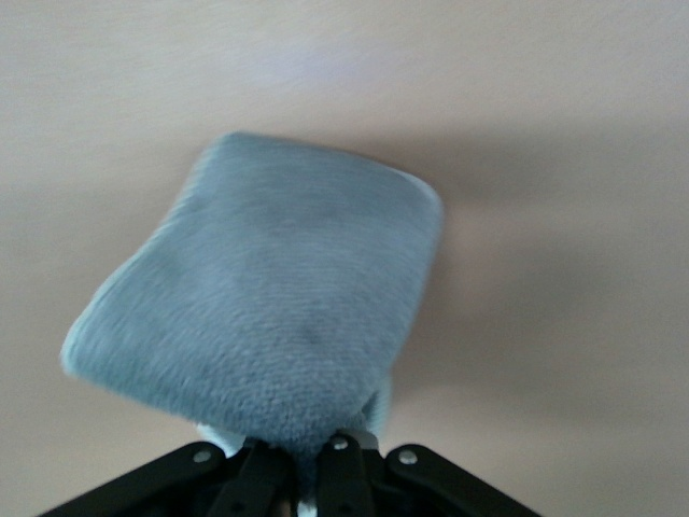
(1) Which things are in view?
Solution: Blue folded cloth, black gripper, beige surface
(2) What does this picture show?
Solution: A black robotic gripper holds a folded light blue cloth above a plain beige surface, with a soft shadow to the right.
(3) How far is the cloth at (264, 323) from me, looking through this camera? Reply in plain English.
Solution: It's 4.9 in away.
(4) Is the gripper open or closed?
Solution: Closed, gripping something
